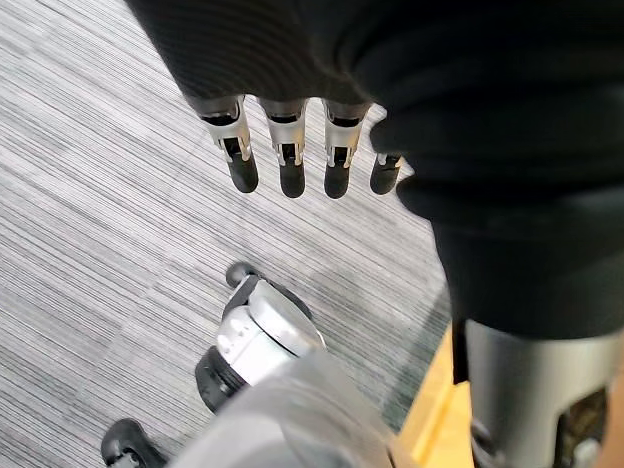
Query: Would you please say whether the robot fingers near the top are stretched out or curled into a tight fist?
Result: Stretched out
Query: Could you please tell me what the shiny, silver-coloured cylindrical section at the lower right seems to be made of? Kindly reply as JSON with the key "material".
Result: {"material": "metal"}
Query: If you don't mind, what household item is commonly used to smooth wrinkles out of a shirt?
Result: A clothes iron
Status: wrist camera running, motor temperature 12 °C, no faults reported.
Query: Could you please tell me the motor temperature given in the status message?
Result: The motor temperature is 12 °C.
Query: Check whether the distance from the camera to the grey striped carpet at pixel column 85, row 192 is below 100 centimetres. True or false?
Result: true
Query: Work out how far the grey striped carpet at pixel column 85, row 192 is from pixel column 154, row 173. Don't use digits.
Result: thirteen centimetres
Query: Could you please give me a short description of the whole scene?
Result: The view looks down past a dark robotic hand, with several jointed fingers pointing toward a grey, streaky floor. Below the hand are white and black mechanical-looking parts and a blurred pale grey shape. A yellowish-orange surface shows at the lower right.
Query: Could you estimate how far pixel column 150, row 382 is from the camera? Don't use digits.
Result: fifty-three centimetres
